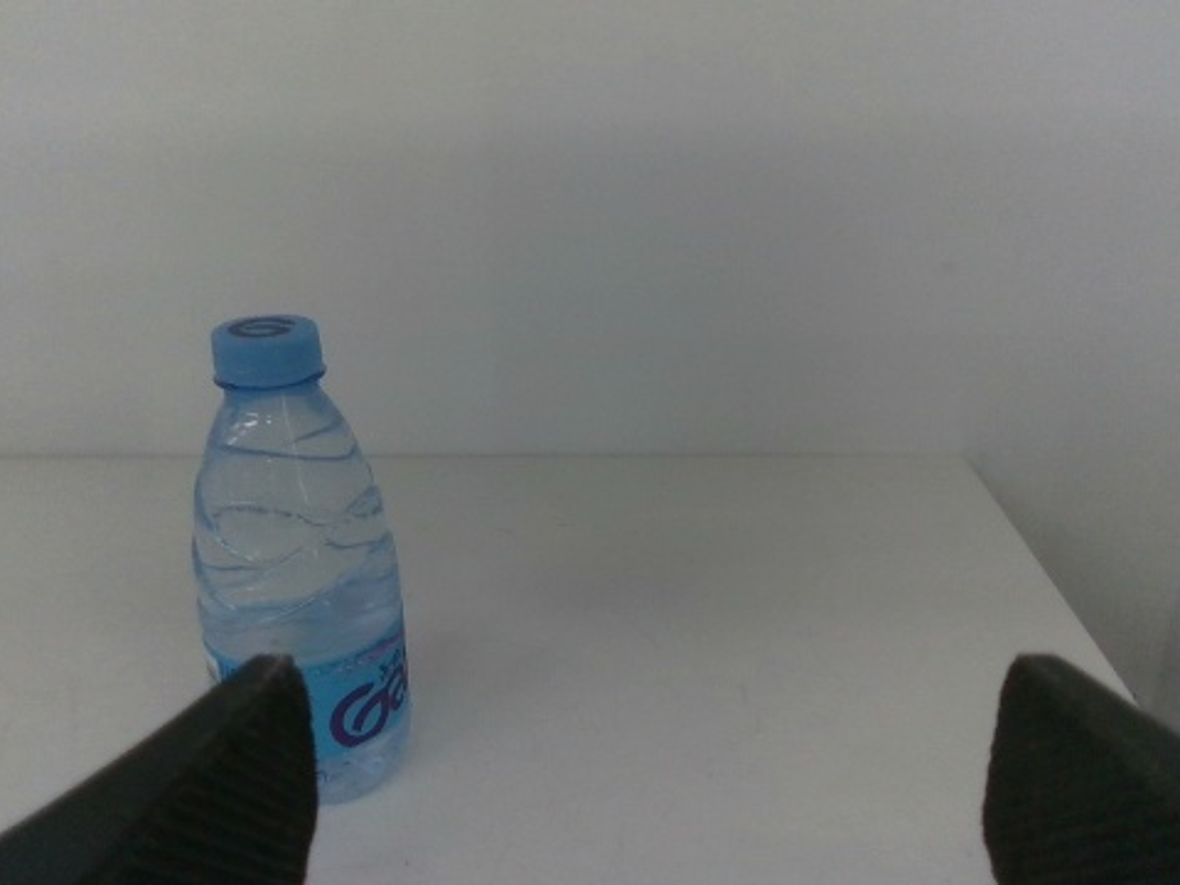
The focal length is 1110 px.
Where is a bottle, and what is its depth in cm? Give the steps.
Location: (291, 539)
Endpoints: (266, 318), (324, 801)
Span in the image = √((324 − 266)² + (801 − 318)²) = 486 px
Real span ≈ 16.2 cm
Depth = focal length × real span / span in the image = 1110 × 16.2 / 486 = 37.0 cm
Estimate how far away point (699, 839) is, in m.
0.36
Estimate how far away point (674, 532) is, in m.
0.56
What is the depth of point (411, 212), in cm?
58.9
